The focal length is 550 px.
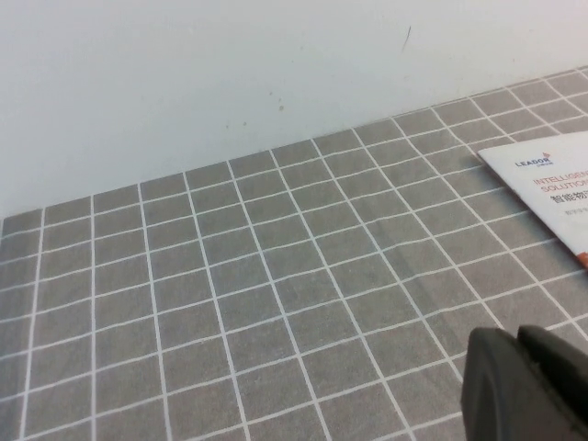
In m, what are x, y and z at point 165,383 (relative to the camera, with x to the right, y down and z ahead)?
(-0.095, 0.118, 0.407)

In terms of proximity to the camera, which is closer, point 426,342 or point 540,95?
point 426,342

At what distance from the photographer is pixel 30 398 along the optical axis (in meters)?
0.412

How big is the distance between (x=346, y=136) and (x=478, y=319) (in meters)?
0.287

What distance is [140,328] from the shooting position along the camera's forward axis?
1.478 feet

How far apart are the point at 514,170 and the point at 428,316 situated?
0.659 feet

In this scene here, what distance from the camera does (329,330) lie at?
1.389 feet

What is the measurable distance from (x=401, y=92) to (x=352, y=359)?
13.91 inches

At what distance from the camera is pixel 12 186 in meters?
0.577

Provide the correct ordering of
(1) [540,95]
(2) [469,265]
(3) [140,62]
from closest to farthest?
(2) [469,265] → (3) [140,62] → (1) [540,95]

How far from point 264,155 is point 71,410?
333mm

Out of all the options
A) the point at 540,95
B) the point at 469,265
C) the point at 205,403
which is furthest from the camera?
the point at 540,95

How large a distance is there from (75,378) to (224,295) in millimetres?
129

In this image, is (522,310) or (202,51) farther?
(202,51)

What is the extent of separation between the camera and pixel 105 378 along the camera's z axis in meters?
0.417

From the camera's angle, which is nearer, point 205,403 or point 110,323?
point 205,403

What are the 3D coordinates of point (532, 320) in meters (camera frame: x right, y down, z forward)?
(0.174, 0.072, 0.406)

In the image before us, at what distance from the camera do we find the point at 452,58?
626 millimetres

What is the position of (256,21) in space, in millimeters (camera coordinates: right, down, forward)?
(-37, -195, 535)

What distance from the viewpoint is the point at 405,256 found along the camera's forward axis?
47.3 cm

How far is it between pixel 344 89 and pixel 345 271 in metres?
0.239

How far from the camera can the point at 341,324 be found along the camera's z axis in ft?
1.396

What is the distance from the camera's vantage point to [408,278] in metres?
0.453
